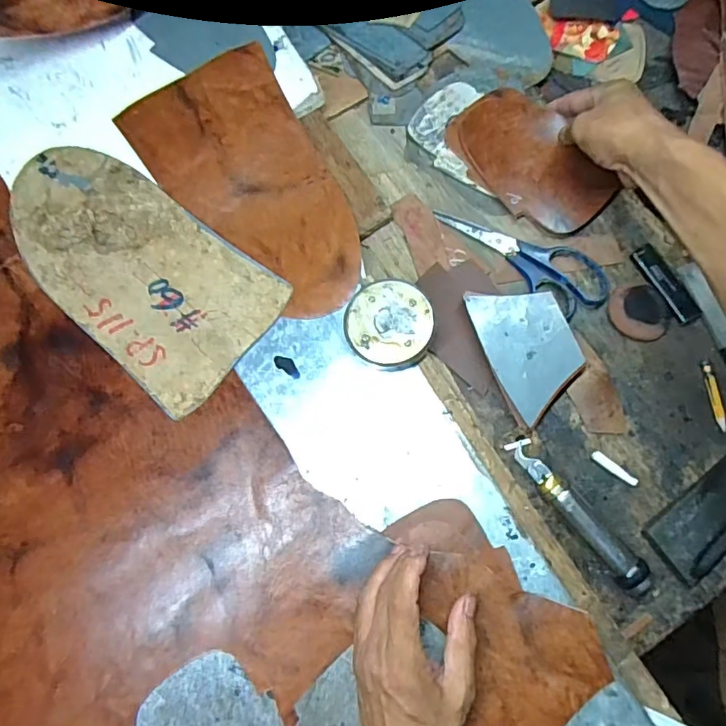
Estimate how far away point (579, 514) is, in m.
0.415
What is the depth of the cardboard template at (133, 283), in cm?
48.2
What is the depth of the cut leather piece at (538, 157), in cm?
51.0
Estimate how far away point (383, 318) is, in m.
0.441
